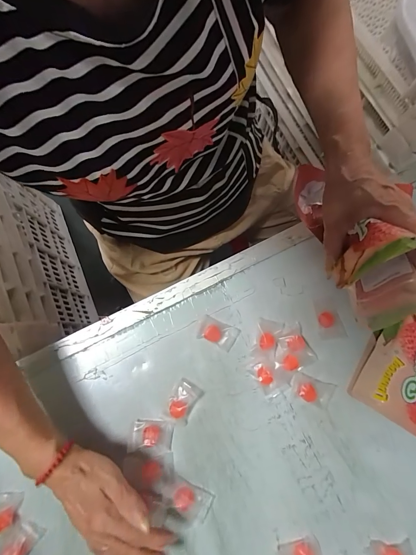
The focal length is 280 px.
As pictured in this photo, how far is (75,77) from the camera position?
18.9 centimetres

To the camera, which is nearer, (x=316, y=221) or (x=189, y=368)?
(x=316, y=221)

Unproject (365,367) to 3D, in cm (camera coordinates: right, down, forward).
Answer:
(20.0, 11.4, 35.2)

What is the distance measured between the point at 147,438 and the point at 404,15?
0.626m

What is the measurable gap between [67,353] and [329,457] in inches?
13.99

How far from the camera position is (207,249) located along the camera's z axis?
50.1 centimetres

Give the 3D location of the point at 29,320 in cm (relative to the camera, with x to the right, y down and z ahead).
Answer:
(-32.6, 7.9, 51.4)

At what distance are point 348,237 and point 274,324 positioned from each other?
0.481 feet

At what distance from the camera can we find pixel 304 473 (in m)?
0.339

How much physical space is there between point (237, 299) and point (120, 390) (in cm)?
19.0

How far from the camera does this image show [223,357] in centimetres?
36.6

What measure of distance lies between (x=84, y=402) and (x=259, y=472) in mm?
234

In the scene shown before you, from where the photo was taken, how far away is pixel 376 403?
33.9 centimetres

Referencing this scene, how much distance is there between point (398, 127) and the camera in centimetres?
45.9

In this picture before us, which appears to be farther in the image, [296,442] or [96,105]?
[296,442]

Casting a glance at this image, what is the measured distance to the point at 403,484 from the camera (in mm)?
329

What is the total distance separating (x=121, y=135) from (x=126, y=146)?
0.010 metres

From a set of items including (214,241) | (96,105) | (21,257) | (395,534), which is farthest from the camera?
(21,257)

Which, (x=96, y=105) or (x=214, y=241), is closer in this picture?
(x=96, y=105)

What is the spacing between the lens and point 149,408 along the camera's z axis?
13.75 inches

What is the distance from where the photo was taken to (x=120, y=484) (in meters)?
0.279

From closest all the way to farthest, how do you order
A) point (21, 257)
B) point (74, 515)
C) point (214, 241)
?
point (74, 515), point (214, 241), point (21, 257)

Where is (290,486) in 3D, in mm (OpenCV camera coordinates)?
(100, 254, 337)
